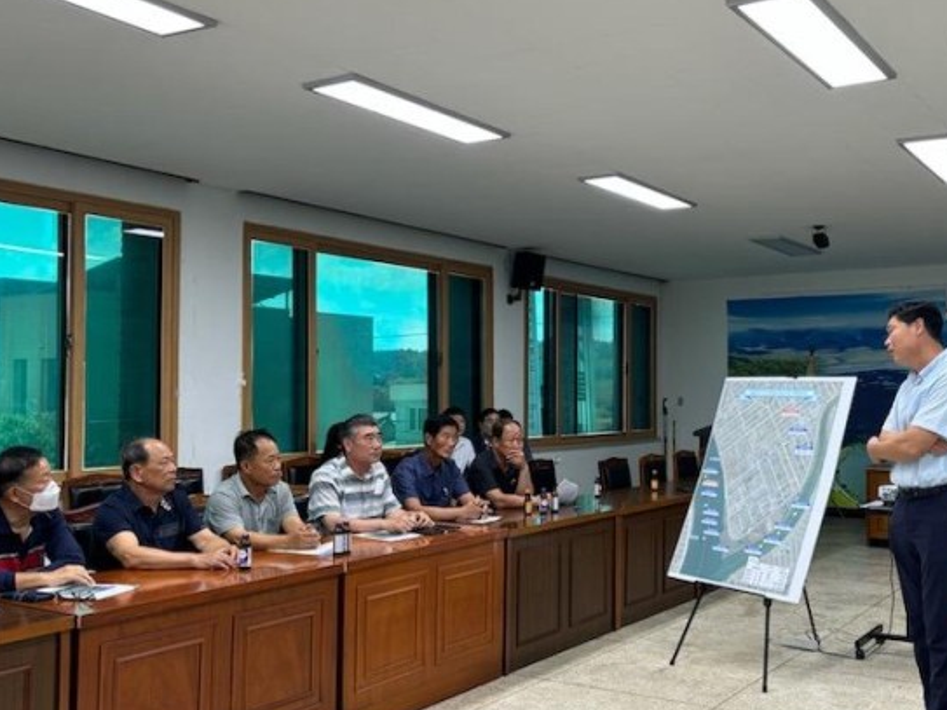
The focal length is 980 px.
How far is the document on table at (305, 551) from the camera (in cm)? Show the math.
Edge pixels: (268, 551), (333, 551)
Actual size ≈ 26.6 cm
Size in pixels = 333 − 268 = 65 px
Distance from the camera = focal length × actual size / size in pixels = 980 × 26.6 / 65 = 401.0 cm
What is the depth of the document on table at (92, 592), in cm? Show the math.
Edge pixels: (42, 593), (135, 587)
Actual size ≈ 30.1 cm
Size in pixels = √((135 − 42)² + (593 − 587)²) = 93 px
Distance from the camera = focal length × actual size / size in pixels = 980 × 30.1 / 93 = 317.2 cm
